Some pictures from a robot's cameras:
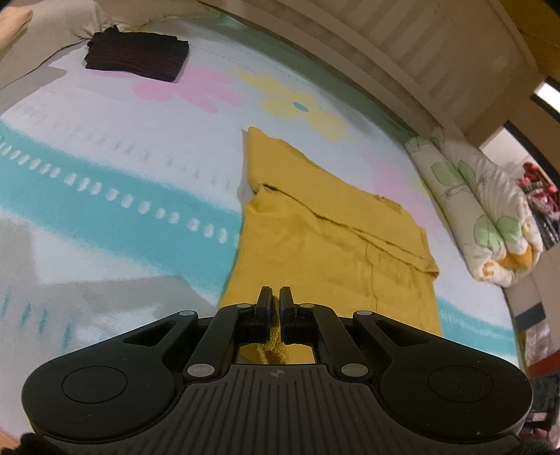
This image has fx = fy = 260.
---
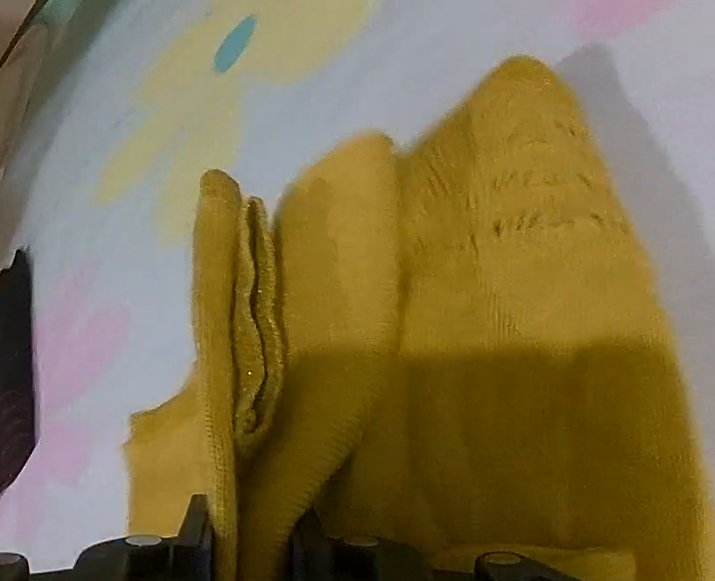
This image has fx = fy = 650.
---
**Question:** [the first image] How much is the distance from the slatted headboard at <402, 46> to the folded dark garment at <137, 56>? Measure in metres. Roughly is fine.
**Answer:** 1.10 m

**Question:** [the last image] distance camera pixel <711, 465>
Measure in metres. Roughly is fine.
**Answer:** 0.13 m

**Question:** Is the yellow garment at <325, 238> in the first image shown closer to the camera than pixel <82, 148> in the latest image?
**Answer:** Yep

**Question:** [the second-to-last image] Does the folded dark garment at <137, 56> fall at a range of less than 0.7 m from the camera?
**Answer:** Yep

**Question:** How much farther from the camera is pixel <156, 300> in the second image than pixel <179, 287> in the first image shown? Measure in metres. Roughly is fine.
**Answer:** 0.17 m

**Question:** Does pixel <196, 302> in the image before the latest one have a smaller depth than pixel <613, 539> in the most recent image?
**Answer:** Nope

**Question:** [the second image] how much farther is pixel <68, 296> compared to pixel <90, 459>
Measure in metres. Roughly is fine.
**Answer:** 0.12 m

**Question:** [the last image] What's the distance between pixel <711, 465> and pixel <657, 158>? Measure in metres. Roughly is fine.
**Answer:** 0.09 m

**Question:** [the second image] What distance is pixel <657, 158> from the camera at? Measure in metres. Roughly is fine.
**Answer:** 0.17 m

